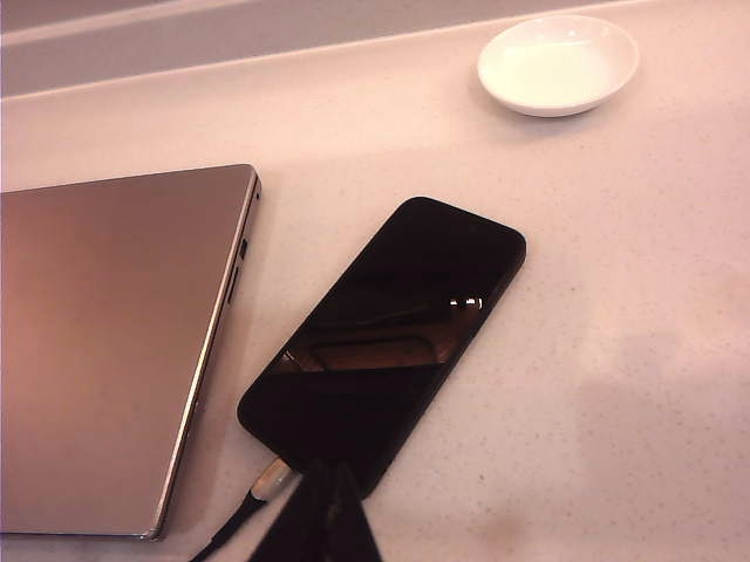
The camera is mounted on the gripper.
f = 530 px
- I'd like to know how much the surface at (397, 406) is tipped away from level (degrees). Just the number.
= 1
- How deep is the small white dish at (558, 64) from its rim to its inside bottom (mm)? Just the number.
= 14
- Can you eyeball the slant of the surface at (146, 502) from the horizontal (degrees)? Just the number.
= 1
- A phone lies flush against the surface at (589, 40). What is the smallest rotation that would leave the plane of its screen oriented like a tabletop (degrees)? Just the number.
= 29
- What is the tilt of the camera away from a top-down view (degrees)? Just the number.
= 38
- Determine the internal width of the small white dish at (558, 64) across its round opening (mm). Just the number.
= 91
